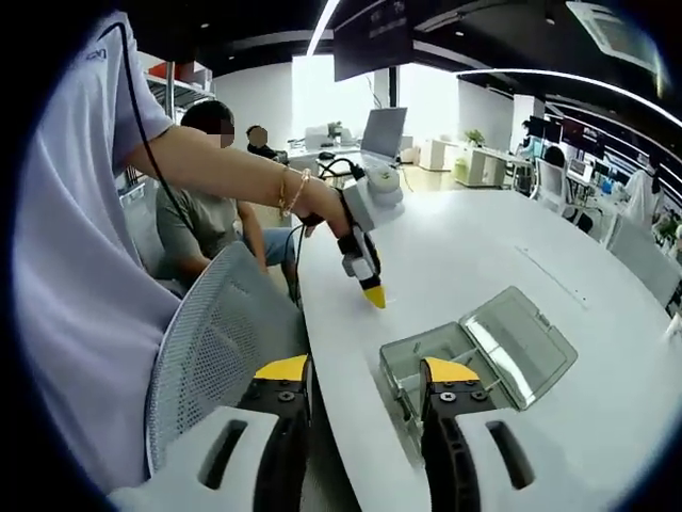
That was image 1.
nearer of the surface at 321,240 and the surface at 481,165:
The surface at 321,240.
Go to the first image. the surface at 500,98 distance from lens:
379.1 centimeters.
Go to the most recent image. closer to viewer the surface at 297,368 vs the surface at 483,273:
The surface at 297,368.
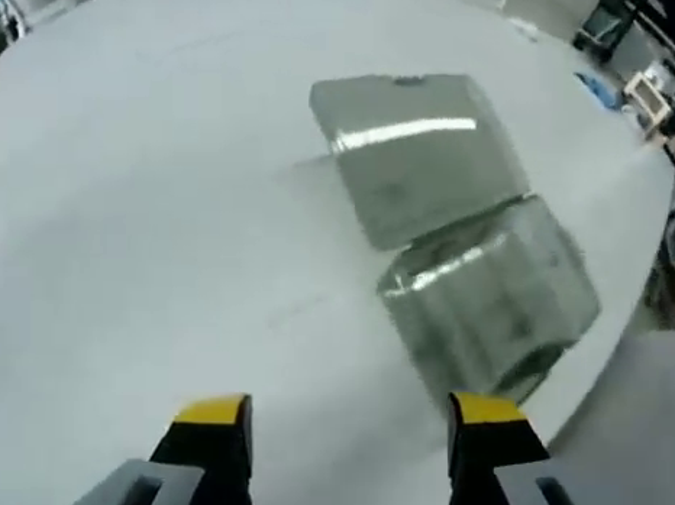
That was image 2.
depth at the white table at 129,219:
19.5 centimeters.
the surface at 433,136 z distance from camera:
21.0 centimeters.
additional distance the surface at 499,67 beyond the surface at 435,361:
24.6 centimeters.
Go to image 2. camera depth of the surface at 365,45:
35.8 centimeters.
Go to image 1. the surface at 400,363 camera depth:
27.6 centimeters.
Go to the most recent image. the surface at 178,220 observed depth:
20.2 centimeters.
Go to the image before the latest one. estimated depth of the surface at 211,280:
21.3 centimeters.
